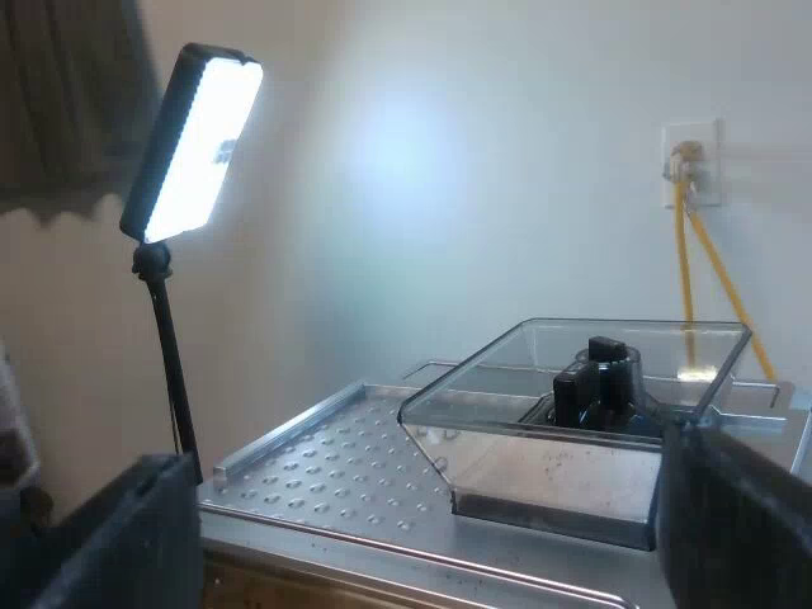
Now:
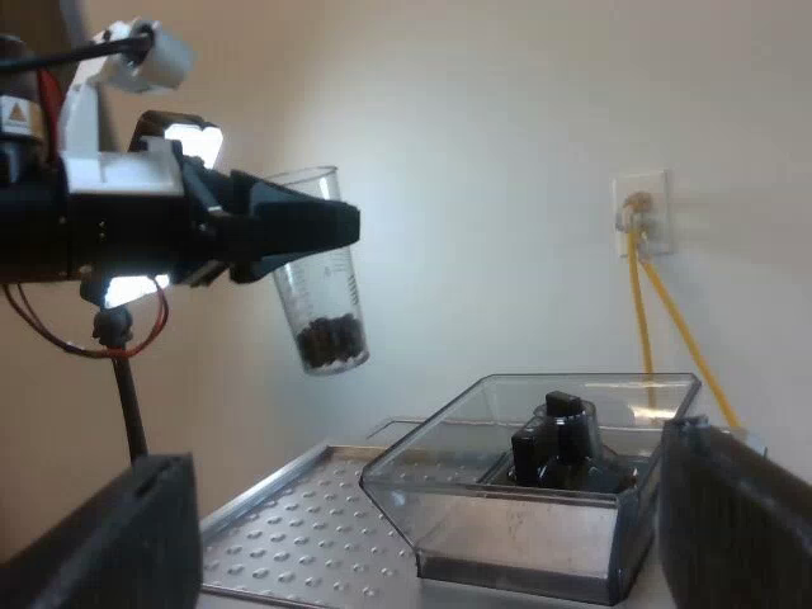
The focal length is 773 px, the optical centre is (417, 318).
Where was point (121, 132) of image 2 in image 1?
[162, 65]
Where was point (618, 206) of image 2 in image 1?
[666, 154]
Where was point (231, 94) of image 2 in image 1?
[272, 29]
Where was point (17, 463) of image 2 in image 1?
[58, 393]
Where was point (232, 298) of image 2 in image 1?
[272, 236]
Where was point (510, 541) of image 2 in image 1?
[548, 482]
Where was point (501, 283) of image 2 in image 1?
[541, 231]
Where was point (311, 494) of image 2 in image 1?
[346, 430]
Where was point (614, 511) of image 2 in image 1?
[657, 457]
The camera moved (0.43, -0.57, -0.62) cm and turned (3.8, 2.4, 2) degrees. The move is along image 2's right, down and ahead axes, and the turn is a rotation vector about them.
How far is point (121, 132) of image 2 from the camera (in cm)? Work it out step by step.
Match in image 1: (162, 65)
Lens distortion: small
With the camera's turn undone = (162, 65) rotated by (-3.8, -2.4, -2) degrees = (123, 127)
Disparity in y = 127 - 132 = -5 px, too small to triangulate
Depth ≈ 154.7 cm
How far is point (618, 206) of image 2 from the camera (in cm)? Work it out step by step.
Match in image 1: (666, 154)
Lens distortion: small
With the camera's turn undone = (666, 154) rotated by (-3.8, -2.4, -2) degrees = (623, 201)
Disparity in x = 623 - 618 = 5 px, too small to triangulate
Depth ≈ 112.8 cm
